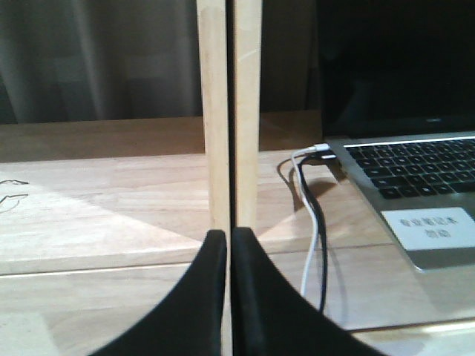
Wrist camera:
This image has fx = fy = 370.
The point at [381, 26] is 14.1 cm above the tabletop.
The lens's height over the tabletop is 21.5 cm.
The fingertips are 13.1 cm off the tabletop.
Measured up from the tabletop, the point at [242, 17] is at 18.4 cm.
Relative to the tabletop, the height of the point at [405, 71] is 8.7 cm.
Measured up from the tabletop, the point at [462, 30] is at 13.4 cm.
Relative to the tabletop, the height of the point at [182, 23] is 12.9 cm.
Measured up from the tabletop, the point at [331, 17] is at 15.4 cm.
